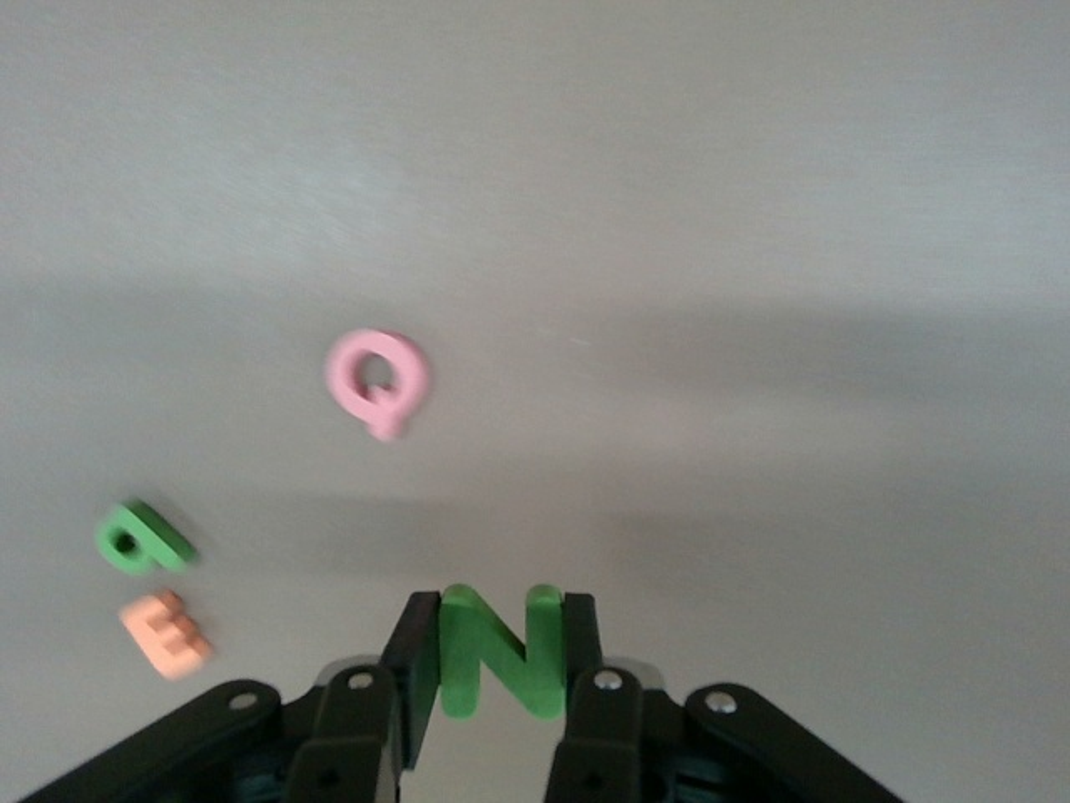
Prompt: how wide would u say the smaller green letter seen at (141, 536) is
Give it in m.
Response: 0.031 m, roughly.

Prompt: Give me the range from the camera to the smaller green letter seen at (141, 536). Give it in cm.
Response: Estimated at 25.1 cm.

